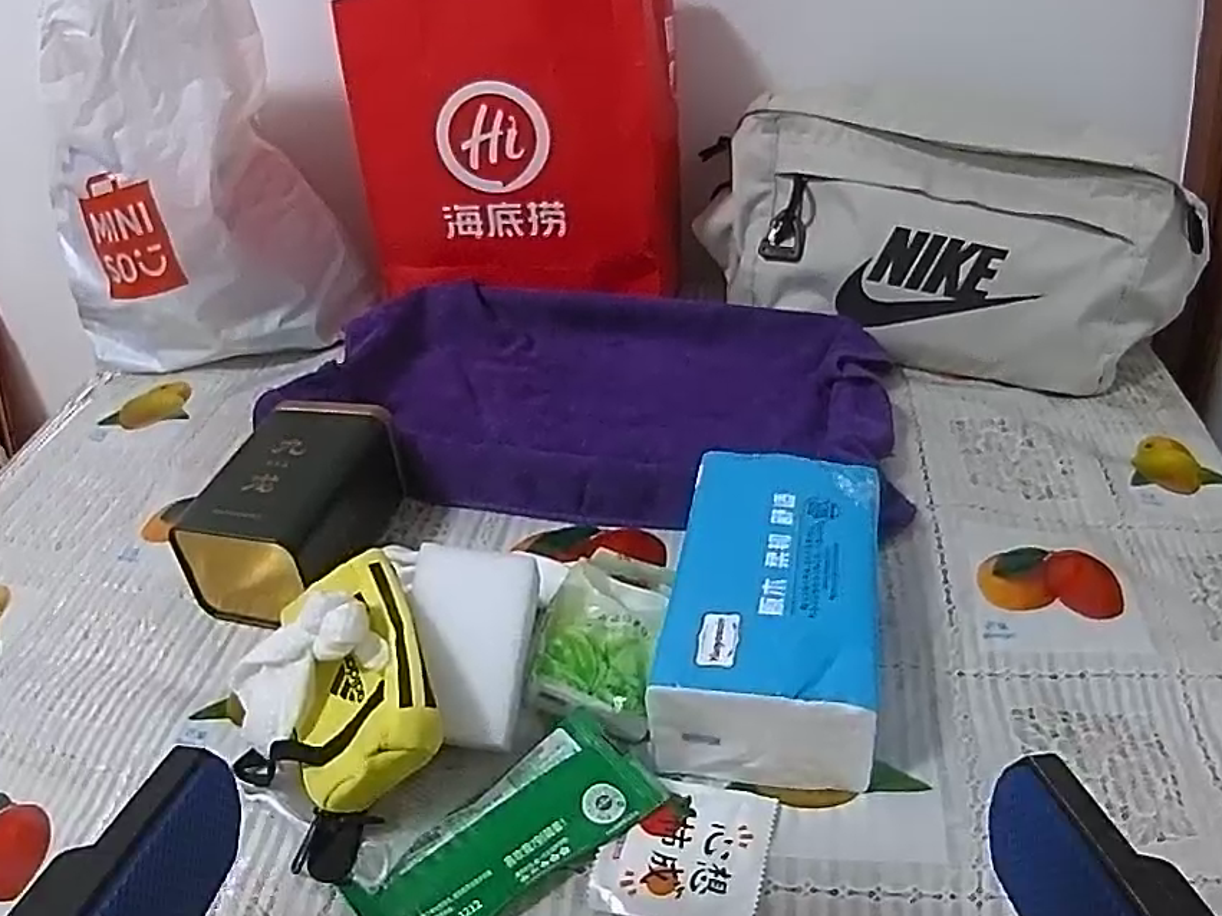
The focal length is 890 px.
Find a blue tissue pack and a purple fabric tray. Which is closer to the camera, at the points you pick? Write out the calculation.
Blue tissue pack: at (760, 689), depth ≈ 31.7 cm
Purple fabric tray: at (544, 404), depth ≈ 58.5 cm
Comparison: 31.7 < 58.5
Closer to the camera: blue tissue pack
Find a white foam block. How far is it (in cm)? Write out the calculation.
Location: (473, 599)
Edge pixels: (458, 744), (478, 550)
Apparent size = √((478 − 458)² + (744 − 550)²) = 195 px
Actual size ≈ 8.1 cm
Distance from the camera = focal length × actual size / apparent size = 890 × 8.1 / 195 = 37.0 cm
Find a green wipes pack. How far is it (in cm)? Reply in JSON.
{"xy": [569, 793], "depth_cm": 33.4}
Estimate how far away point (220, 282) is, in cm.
59.9
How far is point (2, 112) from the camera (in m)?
0.700
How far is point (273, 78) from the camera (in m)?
0.683
